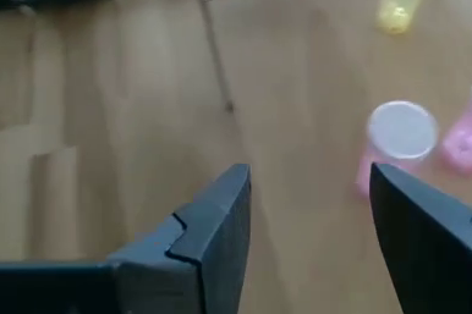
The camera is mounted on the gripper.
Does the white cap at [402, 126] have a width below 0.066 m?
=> Yep.
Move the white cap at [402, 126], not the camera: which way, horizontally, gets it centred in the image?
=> Left.
